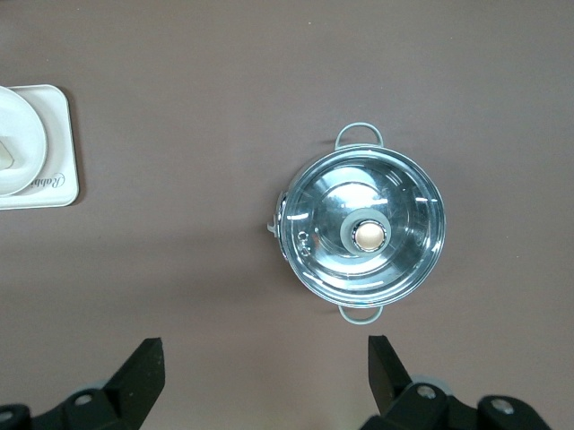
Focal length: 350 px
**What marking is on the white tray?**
Small grey lettering

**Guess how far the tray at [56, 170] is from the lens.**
About 63.7 cm.

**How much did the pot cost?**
Can't tell from the photo

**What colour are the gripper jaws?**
Black

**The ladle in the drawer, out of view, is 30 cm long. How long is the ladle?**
The ladle is 30 cm long.

